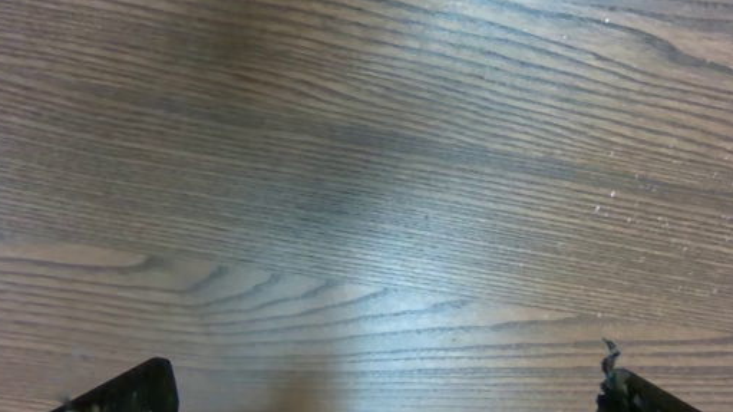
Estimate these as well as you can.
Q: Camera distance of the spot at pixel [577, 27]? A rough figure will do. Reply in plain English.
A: The spot at pixel [577, 27] has a depth from the camera of 8 inches.
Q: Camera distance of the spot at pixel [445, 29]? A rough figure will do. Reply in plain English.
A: The spot at pixel [445, 29] has a depth from the camera of 8 inches.
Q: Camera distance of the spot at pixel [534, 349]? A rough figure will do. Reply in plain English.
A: The spot at pixel [534, 349] has a depth from the camera of 11 inches.
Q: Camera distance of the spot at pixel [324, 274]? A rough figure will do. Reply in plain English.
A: The spot at pixel [324, 274] has a depth from the camera of 11 inches.
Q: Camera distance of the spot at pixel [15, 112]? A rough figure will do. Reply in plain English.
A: The spot at pixel [15, 112] has a depth from the camera of 9 inches.
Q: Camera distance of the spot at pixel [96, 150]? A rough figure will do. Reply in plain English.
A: The spot at pixel [96, 150] has a depth from the camera of 10 inches.
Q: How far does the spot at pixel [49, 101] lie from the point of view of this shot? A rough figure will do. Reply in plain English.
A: The spot at pixel [49, 101] sits 9 inches from the camera.
